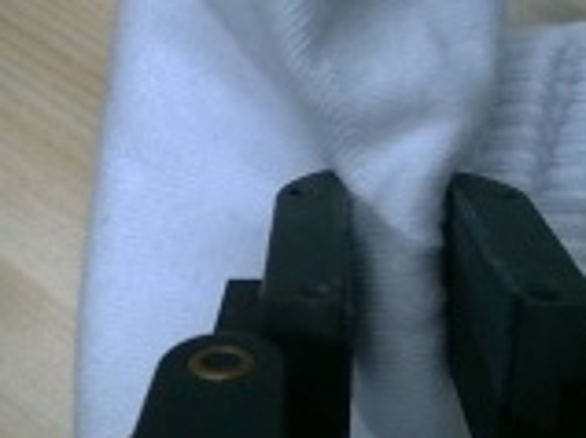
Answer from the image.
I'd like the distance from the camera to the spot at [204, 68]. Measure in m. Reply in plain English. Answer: The estimated depth of the spot at [204, 68] from the camera is 0.11 metres.
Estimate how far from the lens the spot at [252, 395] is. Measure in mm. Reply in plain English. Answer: From the viewpoint of this photo, the spot at [252, 395] is 64 millimetres away.
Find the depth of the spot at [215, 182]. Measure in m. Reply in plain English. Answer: In this image, the depth of the spot at [215, 182] is roughly 0.11 metres.
